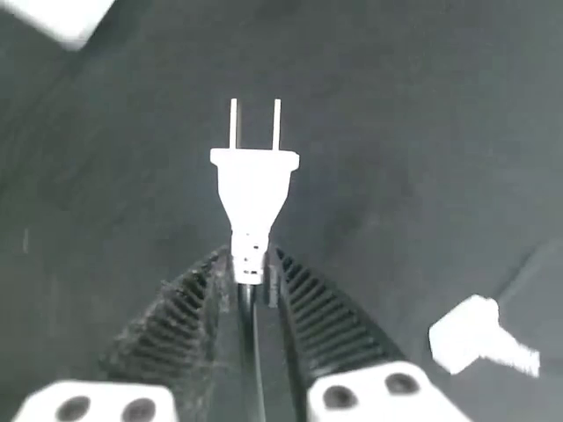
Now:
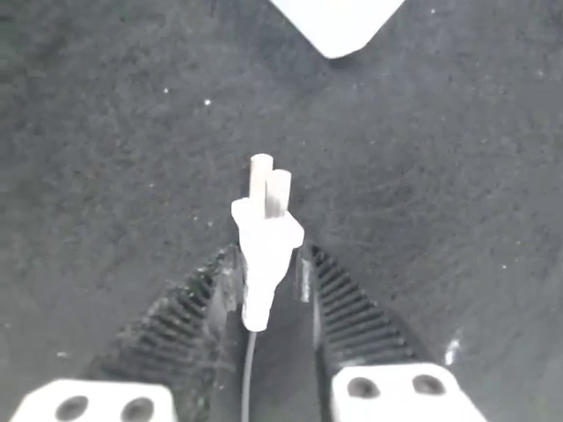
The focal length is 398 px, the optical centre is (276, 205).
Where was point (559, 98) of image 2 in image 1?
[270, 54]
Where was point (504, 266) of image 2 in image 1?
hidden
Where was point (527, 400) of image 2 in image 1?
hidden
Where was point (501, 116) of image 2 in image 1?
[227, 69]
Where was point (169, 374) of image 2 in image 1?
on the gripper
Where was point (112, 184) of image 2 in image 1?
out of view
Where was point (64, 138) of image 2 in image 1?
out of view
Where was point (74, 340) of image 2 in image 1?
out of view
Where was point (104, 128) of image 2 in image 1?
out of view
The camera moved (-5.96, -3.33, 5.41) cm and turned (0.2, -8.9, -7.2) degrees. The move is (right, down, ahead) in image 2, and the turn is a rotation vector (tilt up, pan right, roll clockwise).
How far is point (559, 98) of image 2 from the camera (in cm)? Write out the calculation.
Same point in image 1: (270, 54)
Lens distortion: small
With the camera's turn undone = (270, 54) rotated by (-0.2, 8.9, 7.2) degrees = (351, 58)
Shift in x = 351 - 559 = -208 px
Pixels from centre = 351 - 276 = 75 px
Depth = (focal length * move right - pixels from centre * move ahead) / shift = (398 * (-5.96) - 75 * 5.41) / (-208) = (-2372.08 - 405.75) / (-208) = -2777.83 / (-208) = 13.4 cm
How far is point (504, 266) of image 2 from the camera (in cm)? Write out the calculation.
Same point in image 1: hidden, so can't triangulate
Depth ~ 15.0 cm
